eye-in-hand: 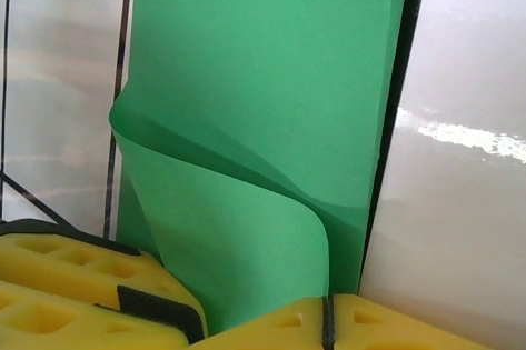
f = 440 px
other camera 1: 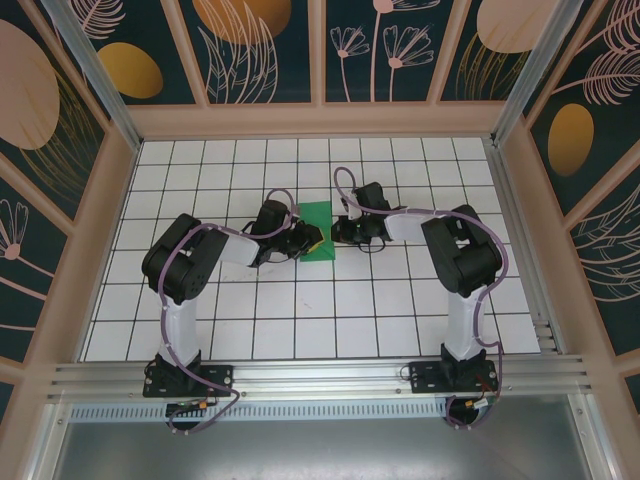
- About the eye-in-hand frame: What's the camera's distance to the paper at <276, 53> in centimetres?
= 9.9
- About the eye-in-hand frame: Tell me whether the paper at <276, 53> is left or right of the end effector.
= left
